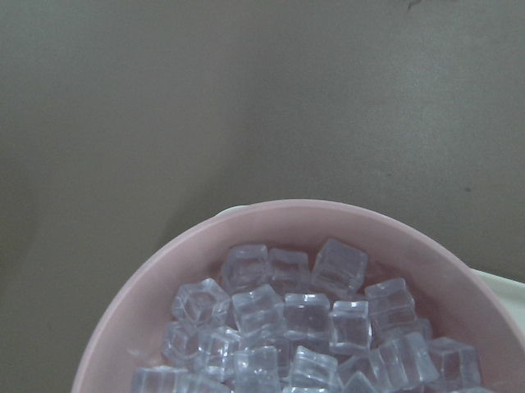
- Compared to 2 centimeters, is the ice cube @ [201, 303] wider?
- yep
